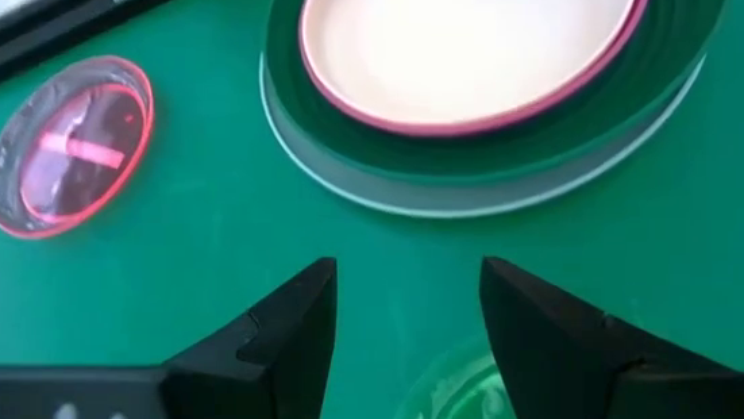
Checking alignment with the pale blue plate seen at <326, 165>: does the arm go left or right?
left
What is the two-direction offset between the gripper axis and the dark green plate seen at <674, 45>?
5.1 in right / 2.3 in up
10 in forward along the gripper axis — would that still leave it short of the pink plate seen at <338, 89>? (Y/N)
N
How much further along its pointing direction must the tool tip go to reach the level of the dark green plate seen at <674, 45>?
4.5 in
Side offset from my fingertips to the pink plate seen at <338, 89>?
1.1 in left
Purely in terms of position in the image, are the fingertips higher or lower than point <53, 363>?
higher
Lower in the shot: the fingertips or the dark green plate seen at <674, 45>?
the fingertips
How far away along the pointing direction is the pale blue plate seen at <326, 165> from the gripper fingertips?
5.6 in
